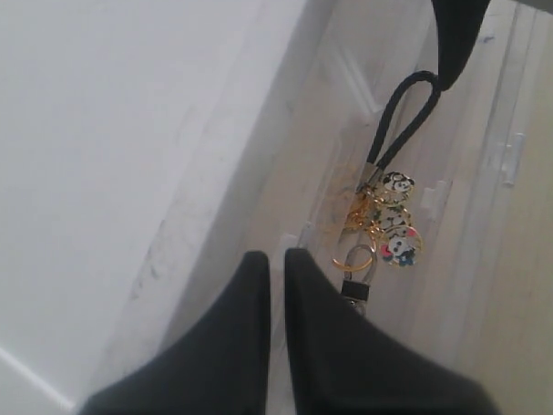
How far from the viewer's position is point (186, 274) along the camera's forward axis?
0.13 meters

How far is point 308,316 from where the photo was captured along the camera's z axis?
0.262 feet

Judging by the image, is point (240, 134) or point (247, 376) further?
point (240, 134)

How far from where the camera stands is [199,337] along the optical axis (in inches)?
2.95

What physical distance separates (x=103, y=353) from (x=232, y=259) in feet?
0.15

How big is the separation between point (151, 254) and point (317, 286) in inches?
2.65

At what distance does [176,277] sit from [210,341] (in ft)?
0.20

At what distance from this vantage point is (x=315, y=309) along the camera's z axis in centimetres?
8.2

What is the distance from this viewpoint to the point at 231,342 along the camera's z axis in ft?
0.24

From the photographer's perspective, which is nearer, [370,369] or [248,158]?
[370,369]

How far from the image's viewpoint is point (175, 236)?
138 millimetres

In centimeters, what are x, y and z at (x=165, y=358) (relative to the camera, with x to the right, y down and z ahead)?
(-1.7, 2.3, 6.9)

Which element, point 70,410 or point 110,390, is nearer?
point 110,390

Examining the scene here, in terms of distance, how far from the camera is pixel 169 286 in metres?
0.13

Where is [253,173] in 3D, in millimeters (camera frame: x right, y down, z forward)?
(-7, -11, 144)

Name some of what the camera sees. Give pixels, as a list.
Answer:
- keys (381,224)

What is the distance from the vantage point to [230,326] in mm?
78

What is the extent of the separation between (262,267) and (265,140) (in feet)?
0.18
